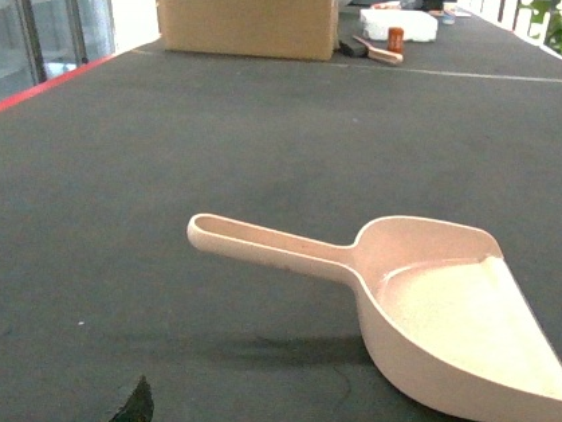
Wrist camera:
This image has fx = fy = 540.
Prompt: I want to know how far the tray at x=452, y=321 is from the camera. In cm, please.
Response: 43 cm

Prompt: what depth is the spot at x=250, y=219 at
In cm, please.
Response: 61 cm

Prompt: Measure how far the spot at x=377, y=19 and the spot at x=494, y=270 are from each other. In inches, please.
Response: 61 in

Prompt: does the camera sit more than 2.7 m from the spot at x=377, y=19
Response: no

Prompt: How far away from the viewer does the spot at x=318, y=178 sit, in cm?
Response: 73 cm

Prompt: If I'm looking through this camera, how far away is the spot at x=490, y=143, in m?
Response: 0.87 m

